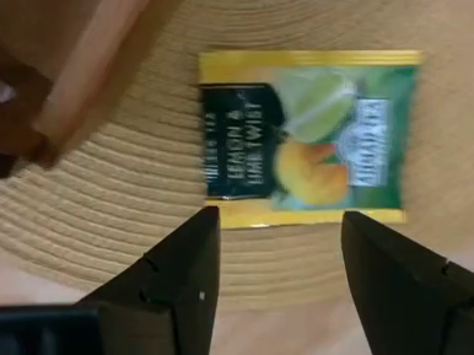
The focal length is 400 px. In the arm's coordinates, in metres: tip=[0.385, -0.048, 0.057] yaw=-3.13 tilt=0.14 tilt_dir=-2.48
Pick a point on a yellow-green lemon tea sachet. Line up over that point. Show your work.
Yellow-green lemon tea sachet: at (308, 108)
Going straight down, the gripper lands at: (265, 179)
Offset right in the picture ≈ 0.014 m
Offset up in the picture ≈ 0.027 m
Picture right, in the arm's axes = (cos(yaw), sin(yaw)) = (cos(-3.13), sin(-3.13)) = (-1.000, -0.012)
Picture up, in the arm's axes = (-sin(yaw), cos(yaw)) = (0.012, -1.000)
Move = offset right × picture right + offset up × picture up = 0.014 × (-1.000, -0.012) + 0.027 × (0.012, -1.000) = (-0.014, -0.027) m
Goal = tip + move = (0.385, -0.048) + (-0.014, -0.027) = (0.371, -0.075) m
Distance to move = √((-0.014)² + (-0.027)²) = 0.030 m
Already lined up (within 0.02 m)? 0.030 ≥ 0.02, so no
